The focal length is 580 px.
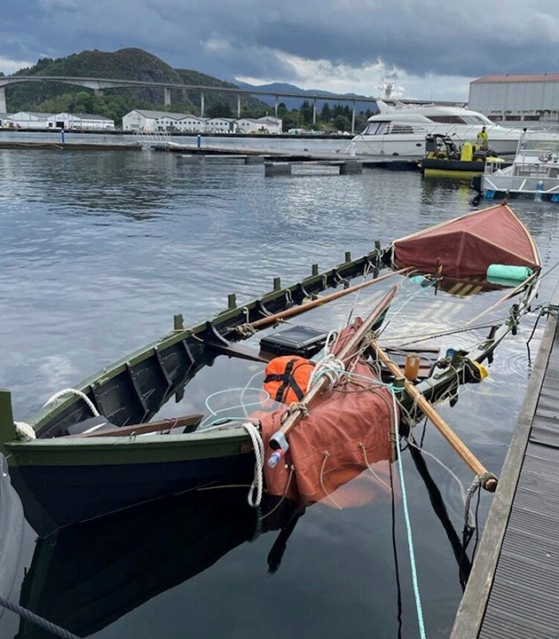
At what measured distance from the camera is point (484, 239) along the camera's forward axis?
1992cm

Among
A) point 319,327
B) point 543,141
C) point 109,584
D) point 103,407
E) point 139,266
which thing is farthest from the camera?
point 543,141

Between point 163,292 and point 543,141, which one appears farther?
point 543,141

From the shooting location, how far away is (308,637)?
6.07 meters

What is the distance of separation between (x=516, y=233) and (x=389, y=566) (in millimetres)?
17093

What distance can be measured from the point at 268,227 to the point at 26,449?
1056 inches

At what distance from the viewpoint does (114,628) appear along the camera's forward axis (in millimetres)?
6266

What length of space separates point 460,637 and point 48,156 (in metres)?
82.0

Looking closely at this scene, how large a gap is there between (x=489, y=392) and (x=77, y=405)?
7.83 m

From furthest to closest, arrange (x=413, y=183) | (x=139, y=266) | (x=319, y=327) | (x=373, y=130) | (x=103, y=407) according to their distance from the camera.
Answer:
1. (x=373, y=130)
2. (x=413, y=183)
3. (x=139, y=266)
4. (x=319, y=327)
5. (x=103, y=407)

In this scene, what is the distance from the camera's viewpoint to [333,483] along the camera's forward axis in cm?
801

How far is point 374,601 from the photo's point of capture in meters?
6.56

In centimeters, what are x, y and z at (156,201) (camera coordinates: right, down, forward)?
(-876, -844, 4131)

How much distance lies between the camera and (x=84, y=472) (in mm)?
6586

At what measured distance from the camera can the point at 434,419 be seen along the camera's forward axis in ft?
26.7

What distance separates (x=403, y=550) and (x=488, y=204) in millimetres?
38606

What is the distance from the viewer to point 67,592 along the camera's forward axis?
6.70 m

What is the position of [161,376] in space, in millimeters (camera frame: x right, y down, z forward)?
(-2166, 1054, 10680)

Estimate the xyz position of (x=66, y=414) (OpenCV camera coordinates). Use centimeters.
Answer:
(-286, 127, 779)

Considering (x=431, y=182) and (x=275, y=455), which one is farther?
(x=431, y=182)

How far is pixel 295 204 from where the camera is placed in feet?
136

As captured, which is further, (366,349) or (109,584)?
(366,349)

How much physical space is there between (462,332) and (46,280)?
14059 mm
